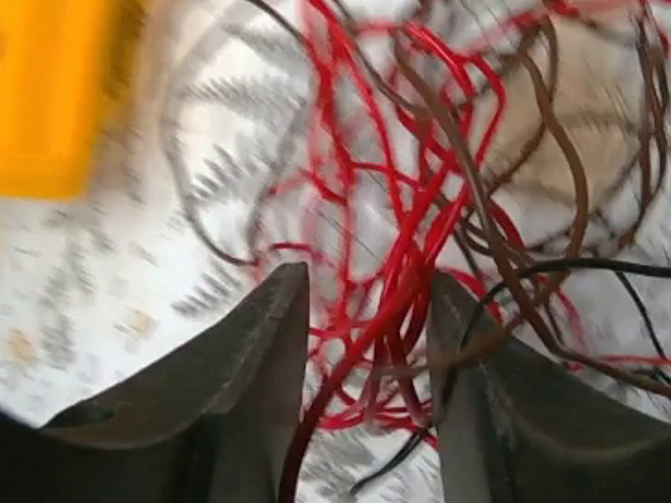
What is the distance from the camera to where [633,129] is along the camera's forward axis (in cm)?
17.3

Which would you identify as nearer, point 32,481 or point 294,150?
point 32,481

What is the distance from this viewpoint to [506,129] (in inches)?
7.39

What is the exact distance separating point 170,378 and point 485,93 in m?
0.129

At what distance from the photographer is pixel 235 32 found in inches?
8.72

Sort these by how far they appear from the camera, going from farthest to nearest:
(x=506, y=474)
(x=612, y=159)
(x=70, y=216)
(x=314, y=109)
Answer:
1. (x=70, y=216)
2. (x=314, y=109)
3. (x=612, y=159)
4. (x=506, y=474)

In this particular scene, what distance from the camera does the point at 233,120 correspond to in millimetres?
228

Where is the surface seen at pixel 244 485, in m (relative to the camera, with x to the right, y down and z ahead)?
(-0.011, 0.028, 0.091)

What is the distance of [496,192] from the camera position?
0.193m

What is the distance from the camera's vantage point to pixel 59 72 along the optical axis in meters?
0.212

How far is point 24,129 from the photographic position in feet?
0.706

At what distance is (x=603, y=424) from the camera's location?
0.232 feet

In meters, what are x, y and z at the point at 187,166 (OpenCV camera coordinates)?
(-0.049, -0.028, 0.240)

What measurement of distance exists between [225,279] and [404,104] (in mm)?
85

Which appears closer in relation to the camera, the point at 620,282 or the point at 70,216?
the point at 620,282

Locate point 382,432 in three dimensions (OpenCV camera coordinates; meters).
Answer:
(0.015, 0.055, 0.225)

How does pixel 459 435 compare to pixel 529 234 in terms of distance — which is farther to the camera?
pixel 529 234

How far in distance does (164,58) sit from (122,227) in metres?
0.062

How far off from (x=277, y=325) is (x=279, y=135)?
11.7 centimetres

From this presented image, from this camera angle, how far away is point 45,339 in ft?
0.946

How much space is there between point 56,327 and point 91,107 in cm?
10.1

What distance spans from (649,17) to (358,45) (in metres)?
0.078

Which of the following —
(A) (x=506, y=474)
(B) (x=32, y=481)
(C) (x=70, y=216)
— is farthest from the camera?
(C) (x=70, y=216)
